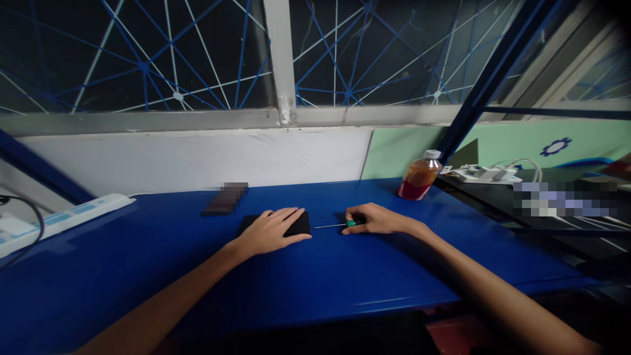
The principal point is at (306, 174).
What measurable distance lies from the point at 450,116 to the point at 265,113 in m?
0.620

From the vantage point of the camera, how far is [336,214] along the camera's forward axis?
384 millimetres

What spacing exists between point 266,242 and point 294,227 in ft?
0.214

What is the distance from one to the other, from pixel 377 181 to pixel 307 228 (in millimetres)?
353

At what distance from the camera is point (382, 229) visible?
0.895 ft

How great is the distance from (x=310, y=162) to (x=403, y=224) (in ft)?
1.050

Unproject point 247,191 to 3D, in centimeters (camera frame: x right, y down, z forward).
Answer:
(-20.4, 7.8, 52.0)

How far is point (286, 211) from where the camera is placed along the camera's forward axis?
0.356 metres

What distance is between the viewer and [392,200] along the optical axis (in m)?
0.488

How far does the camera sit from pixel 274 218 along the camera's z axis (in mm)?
320

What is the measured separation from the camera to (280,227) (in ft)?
0.992

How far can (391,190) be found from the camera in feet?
1.651

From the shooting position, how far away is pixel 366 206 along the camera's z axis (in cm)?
30.5

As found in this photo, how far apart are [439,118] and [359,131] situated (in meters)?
0.319

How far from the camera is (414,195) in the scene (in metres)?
0.413

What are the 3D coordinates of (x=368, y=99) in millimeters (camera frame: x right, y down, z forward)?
(200, -318, 493)

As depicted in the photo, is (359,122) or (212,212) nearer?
(212,212)

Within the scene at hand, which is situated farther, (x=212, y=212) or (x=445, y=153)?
(x=445, y=153)

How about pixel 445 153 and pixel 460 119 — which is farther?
pixel 445 153

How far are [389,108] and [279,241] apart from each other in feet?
2.002

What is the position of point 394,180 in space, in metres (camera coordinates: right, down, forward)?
(0.321, 0.033, 0.555)
